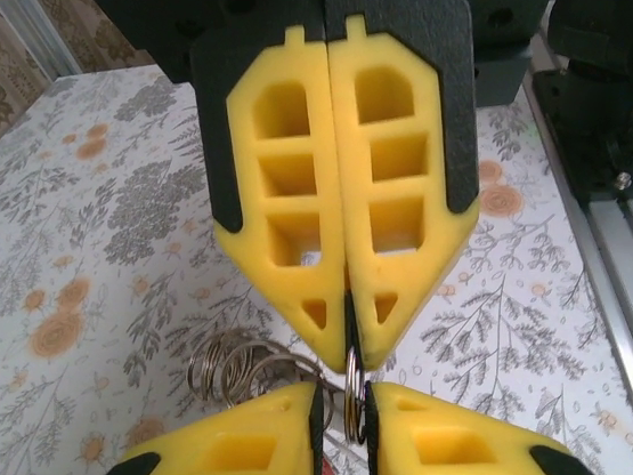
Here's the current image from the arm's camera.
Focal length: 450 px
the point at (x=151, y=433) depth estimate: 31.1 centimeters
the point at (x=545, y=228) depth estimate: 35.6 centimeters
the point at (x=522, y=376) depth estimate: 28.3 centimeters
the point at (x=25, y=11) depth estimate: 72.0 centimeters
